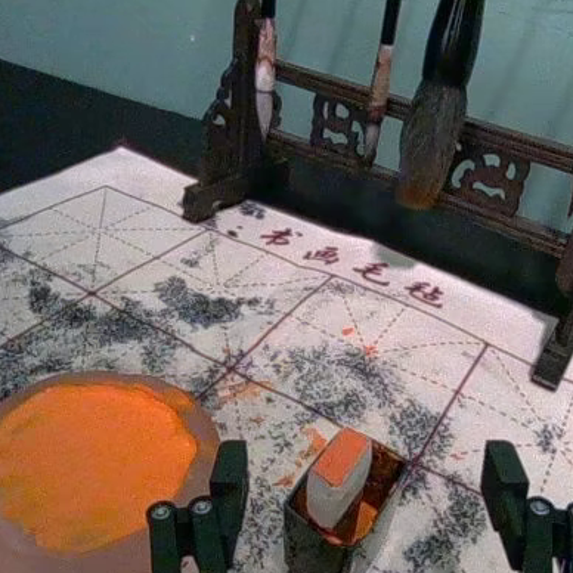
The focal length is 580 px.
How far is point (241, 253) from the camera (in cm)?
37.4
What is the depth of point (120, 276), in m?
0.340
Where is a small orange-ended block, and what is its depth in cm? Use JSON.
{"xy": [337, 474], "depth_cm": 15.3}
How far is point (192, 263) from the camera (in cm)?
35.9
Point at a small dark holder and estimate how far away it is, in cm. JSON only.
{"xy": [318, 554], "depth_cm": 18.3}
